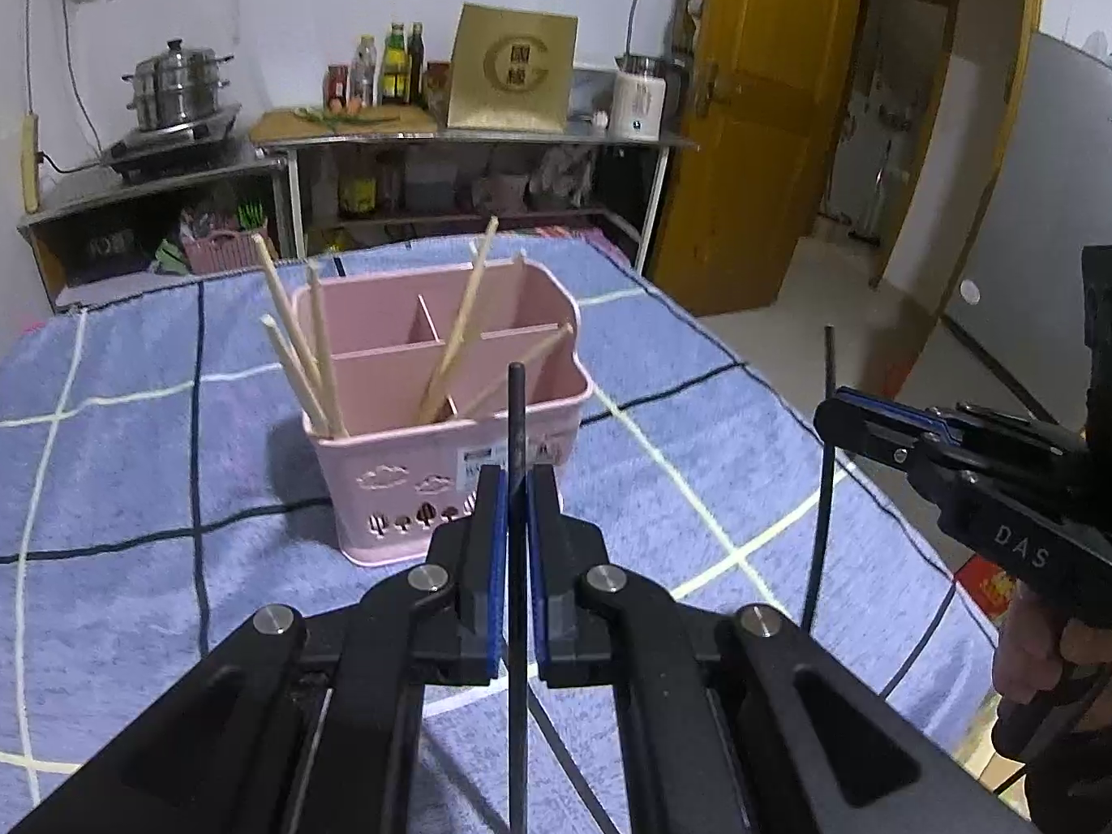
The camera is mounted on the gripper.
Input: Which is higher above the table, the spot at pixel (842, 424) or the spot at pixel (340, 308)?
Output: the spot at pixel (842, 424)
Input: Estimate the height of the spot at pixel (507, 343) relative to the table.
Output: approx. 11.0 cm
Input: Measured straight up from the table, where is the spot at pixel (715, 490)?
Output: approx. 0.0 cm
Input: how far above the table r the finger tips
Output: approx. 16.8 cm
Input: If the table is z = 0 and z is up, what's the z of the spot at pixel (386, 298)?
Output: approx. 11.9 cm
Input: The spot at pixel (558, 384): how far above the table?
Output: approx. 8.8 cm
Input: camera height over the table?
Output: approx. 27.4 cm
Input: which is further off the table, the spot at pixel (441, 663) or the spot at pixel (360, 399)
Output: the spot at pixel (441, 663)
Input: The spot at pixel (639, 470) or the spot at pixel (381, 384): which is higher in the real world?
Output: the spot at pixel (381, 384)
